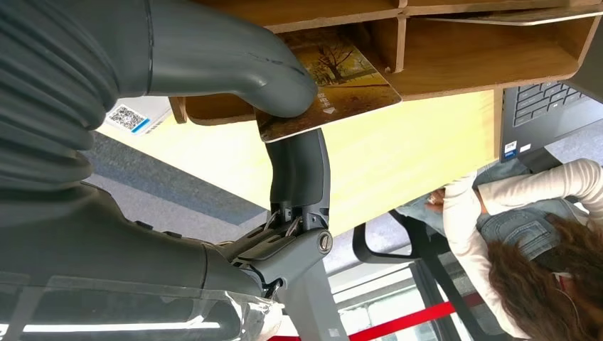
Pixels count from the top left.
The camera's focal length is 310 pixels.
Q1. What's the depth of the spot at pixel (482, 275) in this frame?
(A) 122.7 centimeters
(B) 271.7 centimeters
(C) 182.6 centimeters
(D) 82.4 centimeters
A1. D

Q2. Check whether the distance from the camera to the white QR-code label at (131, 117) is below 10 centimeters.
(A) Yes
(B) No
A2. B

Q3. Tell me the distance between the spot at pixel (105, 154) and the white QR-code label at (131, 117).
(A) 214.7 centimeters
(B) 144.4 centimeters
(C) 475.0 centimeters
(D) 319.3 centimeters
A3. B

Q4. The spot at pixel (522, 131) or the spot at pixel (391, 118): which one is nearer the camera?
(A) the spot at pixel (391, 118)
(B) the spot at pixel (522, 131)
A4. A

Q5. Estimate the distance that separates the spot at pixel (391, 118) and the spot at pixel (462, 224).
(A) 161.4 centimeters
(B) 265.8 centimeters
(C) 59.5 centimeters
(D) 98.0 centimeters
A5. C

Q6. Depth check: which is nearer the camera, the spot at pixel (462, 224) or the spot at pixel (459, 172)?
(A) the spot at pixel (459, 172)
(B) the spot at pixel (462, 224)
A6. A

